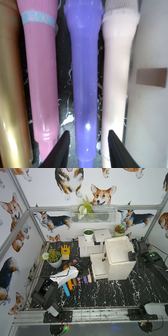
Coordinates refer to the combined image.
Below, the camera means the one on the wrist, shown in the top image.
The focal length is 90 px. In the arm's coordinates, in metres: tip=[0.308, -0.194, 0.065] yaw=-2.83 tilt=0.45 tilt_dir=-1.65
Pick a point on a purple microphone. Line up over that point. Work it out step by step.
Purple microphone: pixel (83, 72)
Where the gripper would land: (86, 122)
Error right in the picture ≈ -0.004 m
Error up in the picture ≈ 0.060 m
Picture right, in the arm's axes = (cos(yaw), sin(yaw)) = (cos(-2.83), sin(-2.83)) = (-0.952, -0.307)
Picture up, in the arm's axes = (-sin(yaw), cos(yaw)) = (0.307, -0.952)
Move = error right · picture right + error up · picture up = -0.004 · (-0.952, -0.307) + 0.060 · (0.307, -0.952) = (0.022, -0.056) m
New position = tip + move = (0.308, -0.194) + (0.022, -0.056) = (0.330, -0.250) m
Distance to move = √(0.022² + (-0.056)²) = 0.060 m
Already lined up (within 0.02 m)? 0.060 ≥ 0.02, so no
